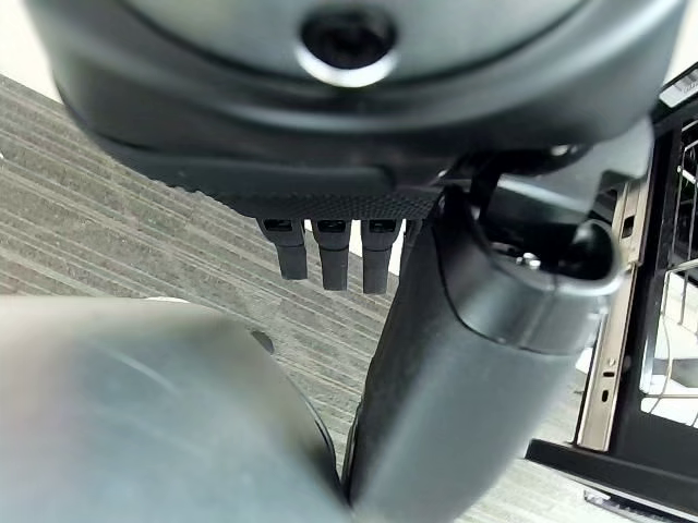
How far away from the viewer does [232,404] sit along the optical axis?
0.070m

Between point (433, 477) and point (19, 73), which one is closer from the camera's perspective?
point (433, 477)

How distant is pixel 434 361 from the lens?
0.060 metres

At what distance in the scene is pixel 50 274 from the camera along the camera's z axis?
512 mm

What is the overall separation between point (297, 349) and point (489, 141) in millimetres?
570

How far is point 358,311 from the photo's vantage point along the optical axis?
0.627 meters

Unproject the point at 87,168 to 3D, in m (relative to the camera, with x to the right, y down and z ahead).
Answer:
(-0.462, -0.178, 0.552)

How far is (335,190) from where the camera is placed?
68mm

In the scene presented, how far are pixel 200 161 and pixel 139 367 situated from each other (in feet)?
0.134

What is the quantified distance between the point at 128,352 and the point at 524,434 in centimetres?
7.9

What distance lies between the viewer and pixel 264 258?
59.6 cm

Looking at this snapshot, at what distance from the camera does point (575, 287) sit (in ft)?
0.164

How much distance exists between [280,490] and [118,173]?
673 millimetres

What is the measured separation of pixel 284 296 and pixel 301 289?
1.33 inches

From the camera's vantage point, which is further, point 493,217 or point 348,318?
point 348,318

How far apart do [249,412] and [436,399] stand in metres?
0.040

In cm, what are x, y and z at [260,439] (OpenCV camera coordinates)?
(-2.2, 3.4, 6.9)

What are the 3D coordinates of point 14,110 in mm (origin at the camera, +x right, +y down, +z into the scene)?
(-586, -275, 541)

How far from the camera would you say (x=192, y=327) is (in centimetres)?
7.9

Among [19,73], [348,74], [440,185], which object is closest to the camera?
[348,74]

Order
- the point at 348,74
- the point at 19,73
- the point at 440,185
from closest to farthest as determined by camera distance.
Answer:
the point at 348,74 → the point at 440,185 → the point at 19,73

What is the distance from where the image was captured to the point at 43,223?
1.710 ft

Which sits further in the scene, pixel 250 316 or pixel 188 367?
pixel 250 316
